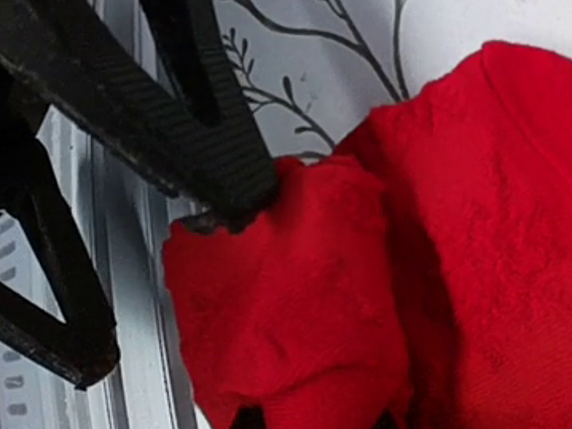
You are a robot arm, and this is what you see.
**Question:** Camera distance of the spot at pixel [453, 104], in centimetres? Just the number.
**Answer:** 10.0

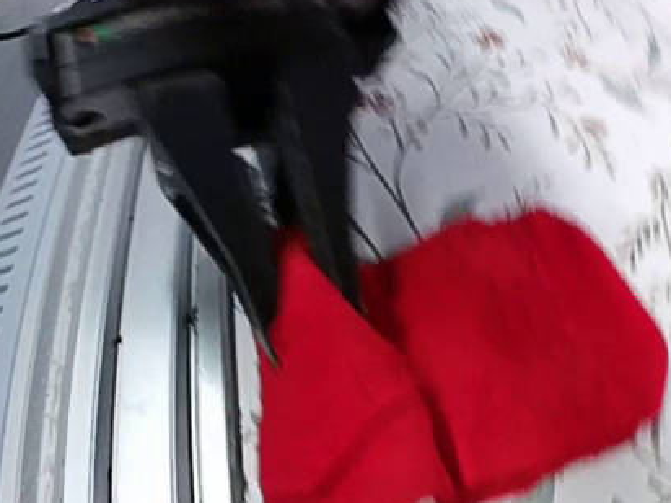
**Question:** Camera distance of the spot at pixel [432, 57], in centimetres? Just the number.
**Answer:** 26.1

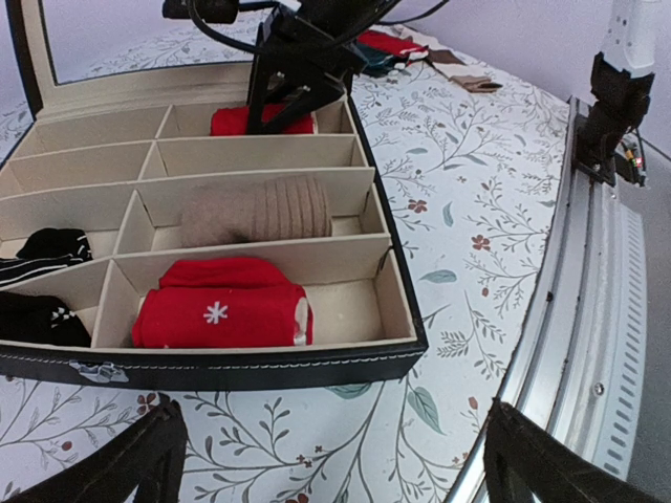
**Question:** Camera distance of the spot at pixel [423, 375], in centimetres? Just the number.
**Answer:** 20.6

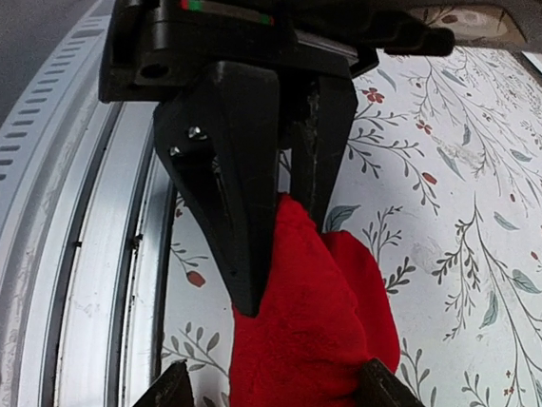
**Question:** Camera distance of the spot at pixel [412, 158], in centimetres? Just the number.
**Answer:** 20.0

